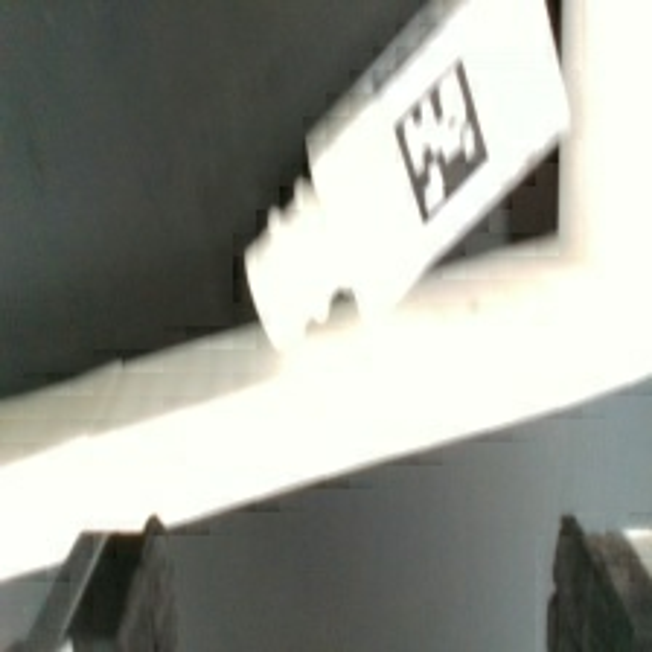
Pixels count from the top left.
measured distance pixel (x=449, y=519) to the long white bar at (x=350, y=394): 71 millimetres
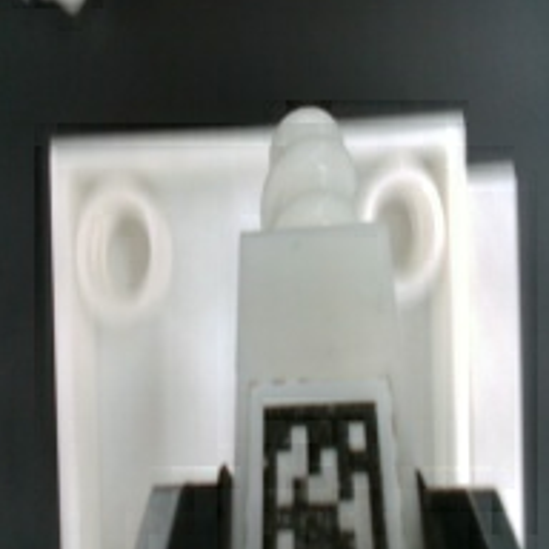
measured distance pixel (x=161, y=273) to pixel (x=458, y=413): 135 millimetres
